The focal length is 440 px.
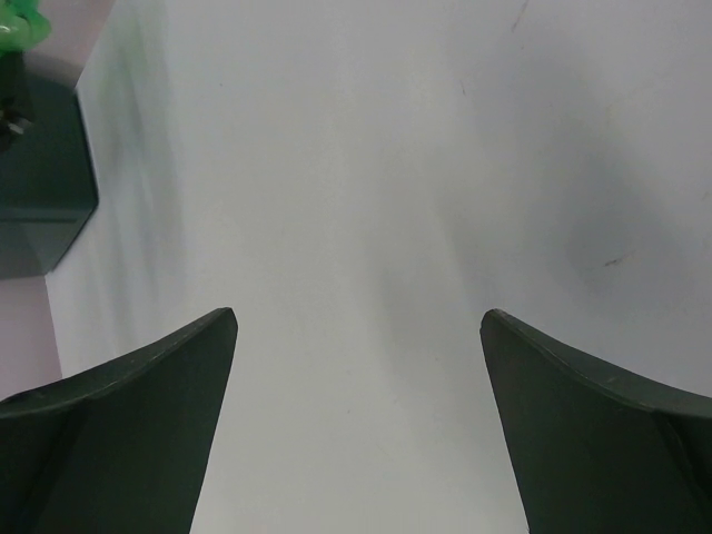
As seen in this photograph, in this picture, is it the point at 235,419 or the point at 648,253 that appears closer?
the point at 648,253

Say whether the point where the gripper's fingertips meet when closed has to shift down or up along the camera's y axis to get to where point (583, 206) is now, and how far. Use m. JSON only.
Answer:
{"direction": "up", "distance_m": 0.048}

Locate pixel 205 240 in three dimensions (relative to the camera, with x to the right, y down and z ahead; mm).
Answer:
(-153, -28, 426)

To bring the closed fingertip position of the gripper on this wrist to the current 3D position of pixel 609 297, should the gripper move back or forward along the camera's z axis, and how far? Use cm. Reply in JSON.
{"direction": "forward", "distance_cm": 5.6}

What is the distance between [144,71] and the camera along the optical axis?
496 millimetres

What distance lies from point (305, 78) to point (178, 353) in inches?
10.89

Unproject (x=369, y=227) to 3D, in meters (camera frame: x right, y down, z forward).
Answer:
(0.006, -0.029, 0.295)

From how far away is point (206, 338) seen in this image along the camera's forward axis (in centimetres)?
12.4

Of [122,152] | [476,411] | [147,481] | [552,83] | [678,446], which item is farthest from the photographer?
[122,152]

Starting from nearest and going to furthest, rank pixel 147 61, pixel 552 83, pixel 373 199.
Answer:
pixel 552 83, pixel 373 199, pixel 147 61

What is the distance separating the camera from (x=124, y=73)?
0.528 meters

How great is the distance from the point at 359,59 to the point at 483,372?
0.716 feet

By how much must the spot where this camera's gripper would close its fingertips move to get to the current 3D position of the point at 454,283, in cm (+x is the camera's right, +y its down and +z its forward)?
(5.6, -0.9, 10.7)

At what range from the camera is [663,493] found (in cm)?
6.2

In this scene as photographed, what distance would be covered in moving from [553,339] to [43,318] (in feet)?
2.999

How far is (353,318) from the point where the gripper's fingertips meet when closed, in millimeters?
159

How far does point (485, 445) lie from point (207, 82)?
391 mm

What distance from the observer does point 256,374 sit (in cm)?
38.2

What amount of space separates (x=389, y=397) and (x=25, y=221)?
1.790 feet

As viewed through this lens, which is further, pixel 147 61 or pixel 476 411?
pixel 147 61

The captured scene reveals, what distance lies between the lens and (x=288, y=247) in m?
0.348

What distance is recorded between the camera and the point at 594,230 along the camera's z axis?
20.8 cm

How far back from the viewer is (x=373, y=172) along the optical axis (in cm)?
29.1

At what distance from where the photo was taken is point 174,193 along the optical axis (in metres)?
0.462

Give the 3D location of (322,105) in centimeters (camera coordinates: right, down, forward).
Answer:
(-2.9, -12.1, 31.8)

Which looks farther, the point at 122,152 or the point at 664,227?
the point at 122,152

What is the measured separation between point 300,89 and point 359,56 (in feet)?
0.196
